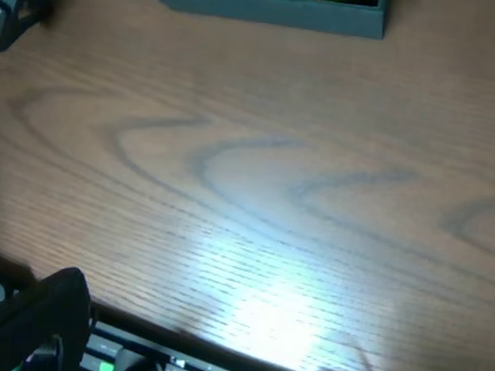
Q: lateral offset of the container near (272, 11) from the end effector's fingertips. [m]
Left 0.021 m.
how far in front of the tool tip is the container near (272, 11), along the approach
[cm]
30.5 cm.
